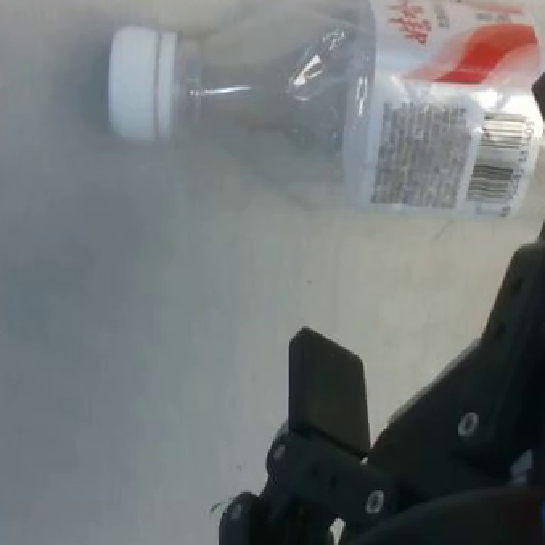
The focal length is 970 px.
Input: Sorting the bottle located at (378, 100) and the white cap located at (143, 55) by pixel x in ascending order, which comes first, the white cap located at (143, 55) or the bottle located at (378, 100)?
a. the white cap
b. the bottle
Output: a.
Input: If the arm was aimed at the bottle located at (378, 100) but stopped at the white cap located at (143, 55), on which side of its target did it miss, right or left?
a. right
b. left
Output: b.
